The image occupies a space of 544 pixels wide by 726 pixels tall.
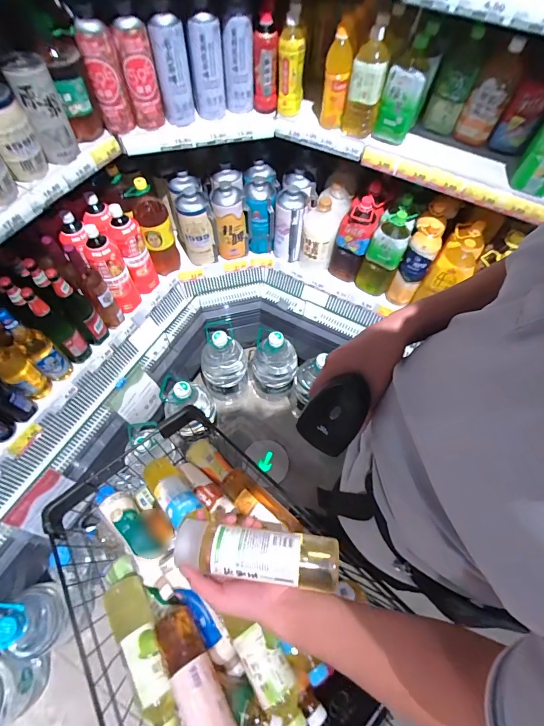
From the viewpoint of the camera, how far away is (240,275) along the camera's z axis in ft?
4.622

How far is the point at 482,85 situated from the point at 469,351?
1025 mm

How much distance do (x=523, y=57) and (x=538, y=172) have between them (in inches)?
10.57

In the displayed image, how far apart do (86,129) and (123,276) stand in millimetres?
389

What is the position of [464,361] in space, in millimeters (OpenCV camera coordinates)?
(155, -1, 283)

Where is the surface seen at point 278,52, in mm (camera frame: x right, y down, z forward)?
(19, -931, 1055)

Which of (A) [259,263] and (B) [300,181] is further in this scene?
(A) [259,263]

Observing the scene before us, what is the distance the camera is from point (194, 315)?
1288 millimetres

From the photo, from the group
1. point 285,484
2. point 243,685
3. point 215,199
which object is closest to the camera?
point 243,685

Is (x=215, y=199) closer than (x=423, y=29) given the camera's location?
No

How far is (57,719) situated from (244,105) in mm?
1964

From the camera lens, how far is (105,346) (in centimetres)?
114.1

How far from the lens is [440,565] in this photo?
1.037 ft

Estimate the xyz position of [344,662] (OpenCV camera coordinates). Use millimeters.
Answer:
(77, 315, 370)

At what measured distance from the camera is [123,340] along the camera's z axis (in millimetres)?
1179

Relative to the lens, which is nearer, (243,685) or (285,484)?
(243,685)

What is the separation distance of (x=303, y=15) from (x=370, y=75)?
0.432 metres

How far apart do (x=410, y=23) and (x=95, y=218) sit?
3.417 feet

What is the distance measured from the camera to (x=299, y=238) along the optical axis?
1302 mm

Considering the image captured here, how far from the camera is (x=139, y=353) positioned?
4.087ft

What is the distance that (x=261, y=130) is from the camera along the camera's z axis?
114.8 centimetres

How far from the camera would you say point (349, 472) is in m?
0.505

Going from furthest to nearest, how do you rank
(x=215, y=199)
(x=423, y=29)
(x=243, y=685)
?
(x=215, y=199)
(x=423, y=29)
(x=243, y=685)
